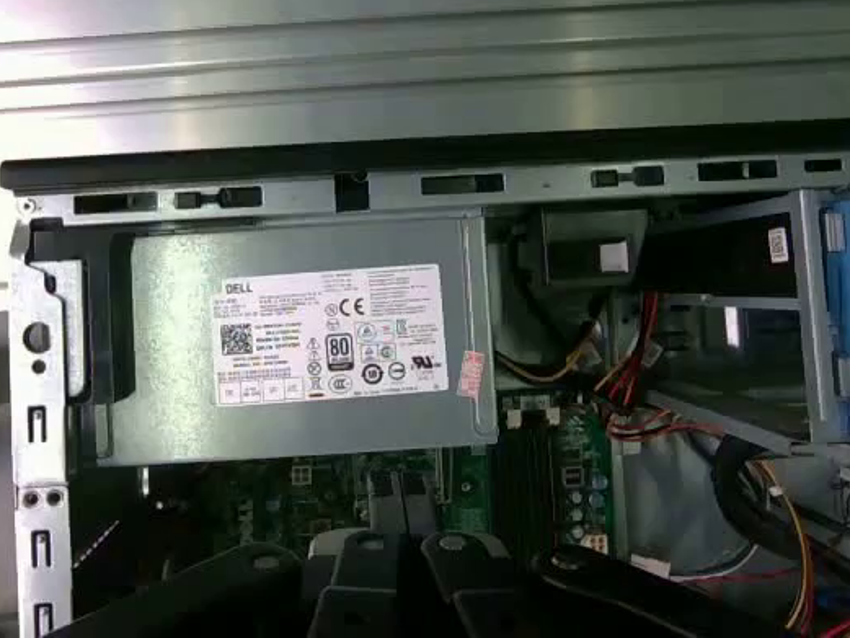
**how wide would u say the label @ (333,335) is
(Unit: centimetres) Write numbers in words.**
four centimetres

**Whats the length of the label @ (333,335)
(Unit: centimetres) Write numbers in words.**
eight centimetres

